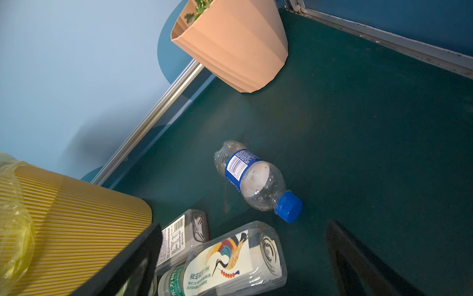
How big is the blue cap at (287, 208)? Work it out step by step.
Physical size ≈ 2.9 cm
Opposite edges: (281, 217), (297, 197)
Apparent size = √((297 - 281)² + (217 - 197)²) = 26 px
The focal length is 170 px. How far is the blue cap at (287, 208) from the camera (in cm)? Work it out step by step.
Depth = focal length · physical size / apparent size = 170 · 2.9 / 26 = 19.0 cm
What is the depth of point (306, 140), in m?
0.255
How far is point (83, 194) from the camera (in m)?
0.350
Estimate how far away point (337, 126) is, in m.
0.233
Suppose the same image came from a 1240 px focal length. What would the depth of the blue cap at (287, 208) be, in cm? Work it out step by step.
Depth = focal length · physical size / apparent size = 1240 · 2.9 / 26 = 138.3 cm
